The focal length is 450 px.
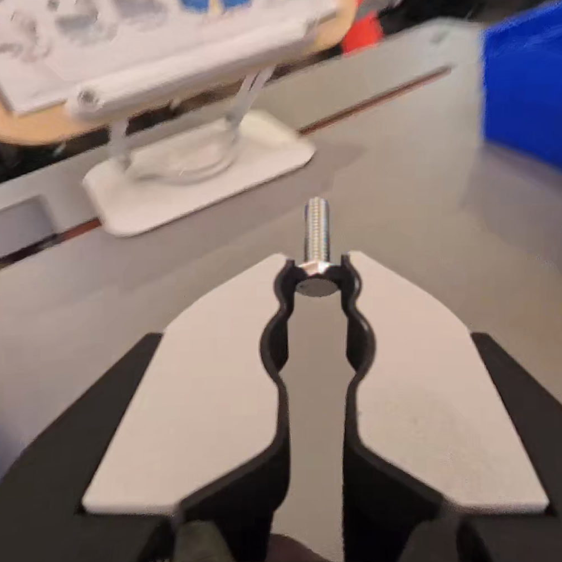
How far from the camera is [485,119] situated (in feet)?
1.442

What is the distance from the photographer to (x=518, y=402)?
7.4 centimetres

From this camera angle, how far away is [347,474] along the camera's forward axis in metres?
0.075

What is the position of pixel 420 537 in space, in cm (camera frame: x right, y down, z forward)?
(1.9, 3.3, 5.6)

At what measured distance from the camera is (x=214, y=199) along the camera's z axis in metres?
0.450

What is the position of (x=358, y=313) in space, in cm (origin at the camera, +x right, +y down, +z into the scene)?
(1.8, 0.8, 9.9)

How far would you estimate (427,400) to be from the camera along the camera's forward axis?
76 mm

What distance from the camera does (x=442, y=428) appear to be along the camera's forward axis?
71 mm

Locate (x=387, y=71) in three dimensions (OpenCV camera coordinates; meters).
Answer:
(0.159, -0.298, 0.634)

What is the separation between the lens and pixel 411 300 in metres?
0.103

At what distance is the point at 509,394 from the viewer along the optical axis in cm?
7.6

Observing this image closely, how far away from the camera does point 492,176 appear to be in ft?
1.334
